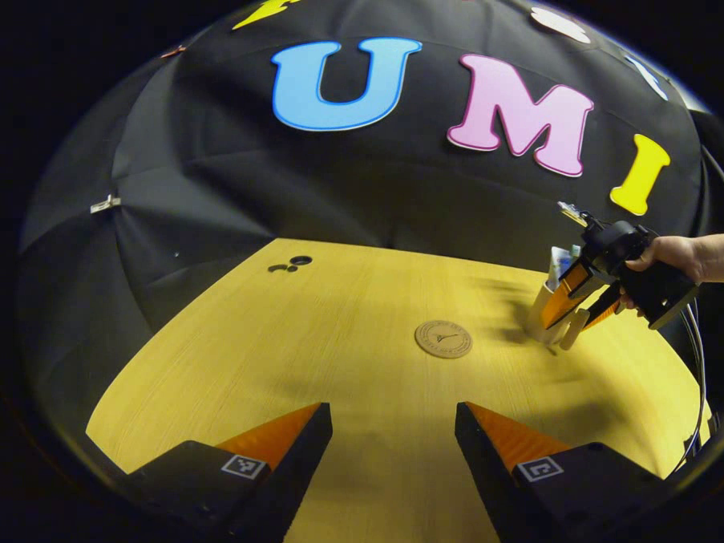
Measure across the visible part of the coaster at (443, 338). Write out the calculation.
True span ≈ 8.7 cm
Opposite edges: (414, 334), (471, 344)
Apparent span = √((471 − 414)² + (344 − 334)²) = 58 px
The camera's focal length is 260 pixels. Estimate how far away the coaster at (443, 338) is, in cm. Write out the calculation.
Depth = focal length × true span / apparent span = 260 × 8.7 / 58 = 39.0 cm
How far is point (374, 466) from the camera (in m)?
0.186
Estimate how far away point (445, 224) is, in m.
0.618
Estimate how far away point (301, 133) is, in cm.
43.3
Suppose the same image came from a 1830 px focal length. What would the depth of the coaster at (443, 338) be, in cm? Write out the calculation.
Depth = focal length × true span / apparent span = 1830 × 8.7 / 58 = 274.5 cm
